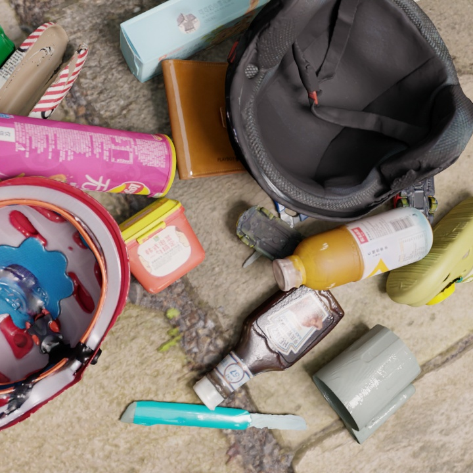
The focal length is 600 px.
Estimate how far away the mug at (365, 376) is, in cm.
73.3
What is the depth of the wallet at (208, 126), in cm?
69.6
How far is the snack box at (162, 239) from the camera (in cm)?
66.8
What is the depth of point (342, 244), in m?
0.66
